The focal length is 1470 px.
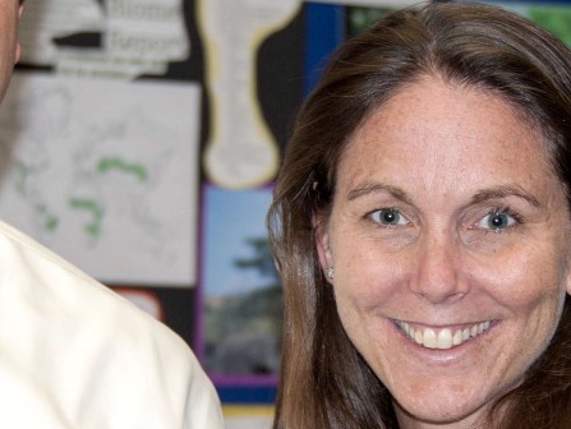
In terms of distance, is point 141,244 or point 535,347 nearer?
point 535,347

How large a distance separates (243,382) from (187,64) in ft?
1.89

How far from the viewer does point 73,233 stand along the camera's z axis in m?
2.53

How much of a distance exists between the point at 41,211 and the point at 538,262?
44.1 inches

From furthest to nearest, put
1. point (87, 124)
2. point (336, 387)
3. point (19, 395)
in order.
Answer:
point (87, 124) > point (336, 387) > point (19, 395)

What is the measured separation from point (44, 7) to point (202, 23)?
0.29 metres

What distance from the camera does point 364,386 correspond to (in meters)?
1.87

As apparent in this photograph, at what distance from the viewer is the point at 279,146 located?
2.68 meters

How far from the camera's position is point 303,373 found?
1.85m

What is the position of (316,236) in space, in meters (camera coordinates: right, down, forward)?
(0.04, 0.03, 1.82)

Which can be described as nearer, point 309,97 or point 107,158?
point 309,97

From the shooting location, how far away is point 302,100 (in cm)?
269

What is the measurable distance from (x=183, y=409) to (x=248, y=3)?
1.13 meters

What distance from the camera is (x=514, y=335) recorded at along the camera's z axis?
1658mm

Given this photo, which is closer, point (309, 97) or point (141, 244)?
point (309, 97)

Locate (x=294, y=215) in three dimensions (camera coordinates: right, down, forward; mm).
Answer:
(11, 1, 1829)

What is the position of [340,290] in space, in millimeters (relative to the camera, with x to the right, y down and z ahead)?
(63, 88, 1712)

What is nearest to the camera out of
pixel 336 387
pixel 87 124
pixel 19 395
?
pixel 19 395

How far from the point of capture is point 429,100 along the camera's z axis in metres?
1.66

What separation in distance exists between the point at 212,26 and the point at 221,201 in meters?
0.31

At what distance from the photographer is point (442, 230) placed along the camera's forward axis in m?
1.63

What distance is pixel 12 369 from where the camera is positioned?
5.14ft

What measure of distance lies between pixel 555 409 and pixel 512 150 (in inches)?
11.6
